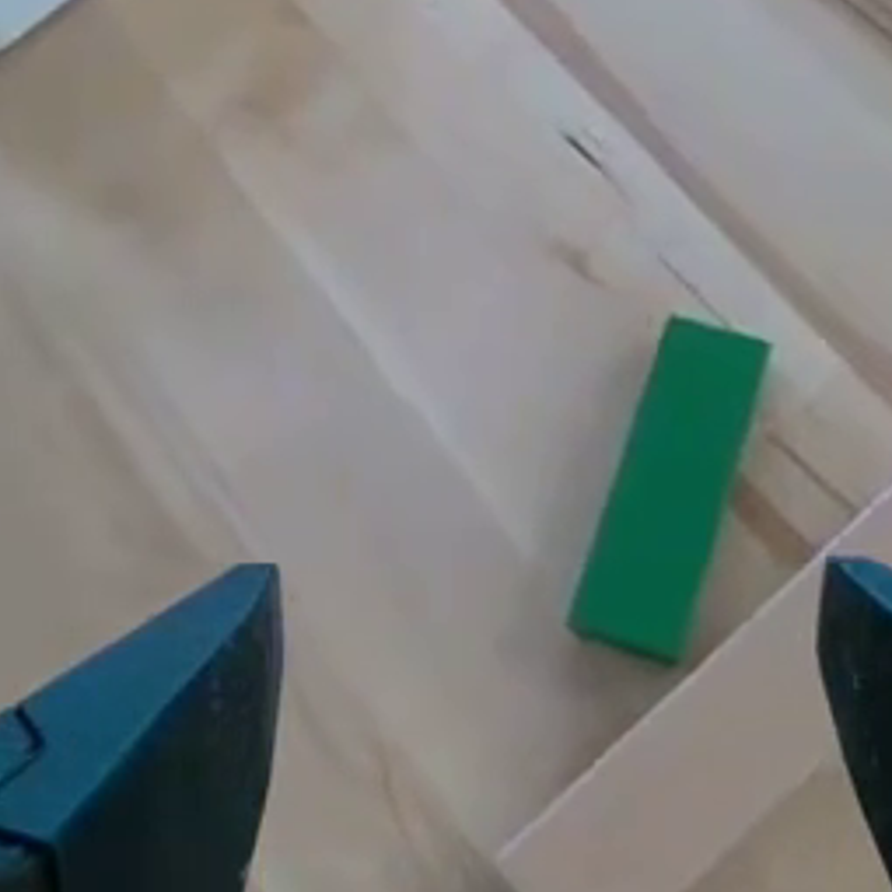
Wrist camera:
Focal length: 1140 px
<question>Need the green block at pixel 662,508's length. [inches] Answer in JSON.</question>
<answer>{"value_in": 2.9}</answer>
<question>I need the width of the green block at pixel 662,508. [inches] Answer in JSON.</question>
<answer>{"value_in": 0.9}</answer>
